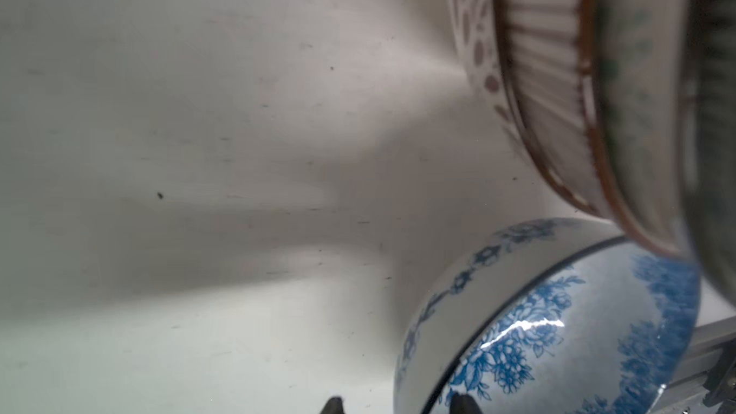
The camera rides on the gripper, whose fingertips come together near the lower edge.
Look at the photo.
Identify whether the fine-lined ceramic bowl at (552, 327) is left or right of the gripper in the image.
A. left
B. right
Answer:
B
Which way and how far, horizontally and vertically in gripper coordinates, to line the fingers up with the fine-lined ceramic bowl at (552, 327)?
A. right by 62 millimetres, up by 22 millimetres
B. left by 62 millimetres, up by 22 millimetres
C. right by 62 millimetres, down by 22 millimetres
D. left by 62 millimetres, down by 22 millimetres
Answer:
C
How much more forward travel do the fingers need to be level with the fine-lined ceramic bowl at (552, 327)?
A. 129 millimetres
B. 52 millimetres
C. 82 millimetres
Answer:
B
